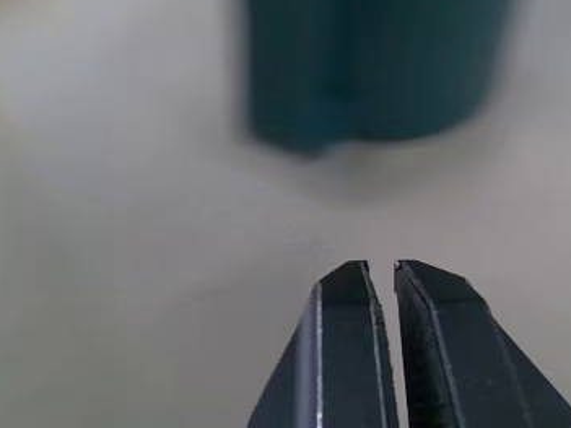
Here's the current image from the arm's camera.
Can you tell me whether the spot at pixel 438,173 or the spot at pixel 327,323 is closer to the camera? Tell me briefly.
The spot at pixel 327,323 is nearer the lens.
Tell me the distance from the viewpoint to the spot at pixel 386,135. Tell me briefly.
I'd estimate 6.9 inches.
What depth does the camera see the spot at pixel 480,117 at? Tell me briefly.
It's 7.2 inches away.
What's the range from the camera to the spot at pixel 313,202? Tell me briefly.
I'd say 6.4 inches.
Estimate the camera's range to the spot at pixel 542,409. Tell me briefly.
2.4 inches, roughly.
How far does the camera sit from the spot at pixel 261,417? Tell me briefly.
Depth: 2.6 inches.
